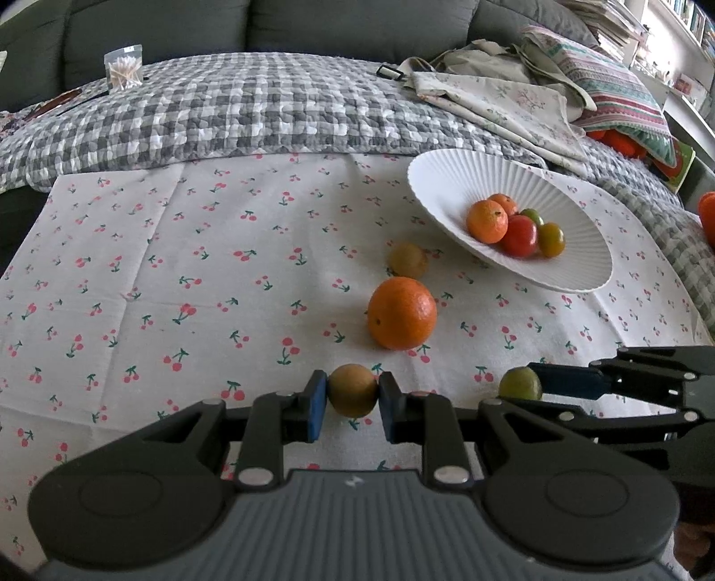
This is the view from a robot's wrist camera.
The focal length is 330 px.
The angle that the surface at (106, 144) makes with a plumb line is 44 degrees.
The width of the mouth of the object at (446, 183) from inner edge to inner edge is 20.4 cm.
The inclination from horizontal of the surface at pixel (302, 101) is 23 degrees.
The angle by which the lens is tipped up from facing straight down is 41 degrees.
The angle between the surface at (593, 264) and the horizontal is 29 degrees.
